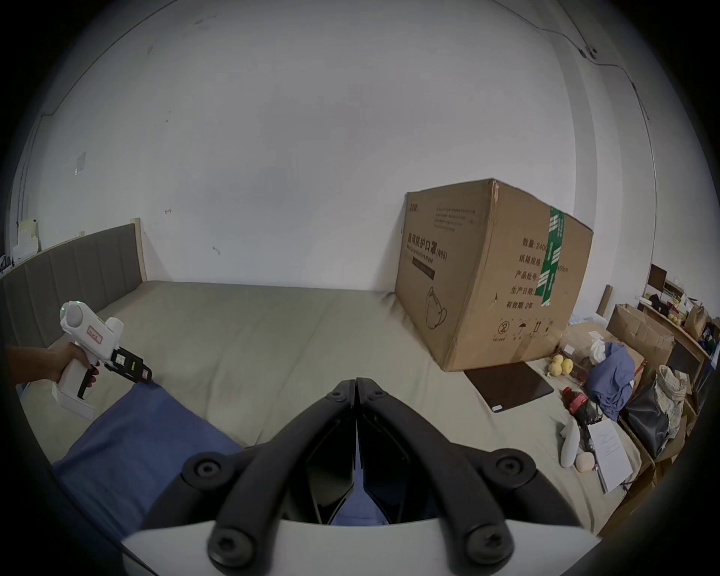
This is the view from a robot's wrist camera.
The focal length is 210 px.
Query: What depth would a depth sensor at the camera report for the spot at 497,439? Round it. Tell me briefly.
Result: Looks like 30 cm.
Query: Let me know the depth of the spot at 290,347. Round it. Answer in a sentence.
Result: I'd estimate 56 cm.
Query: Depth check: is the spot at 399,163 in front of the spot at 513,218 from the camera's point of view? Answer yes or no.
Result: no
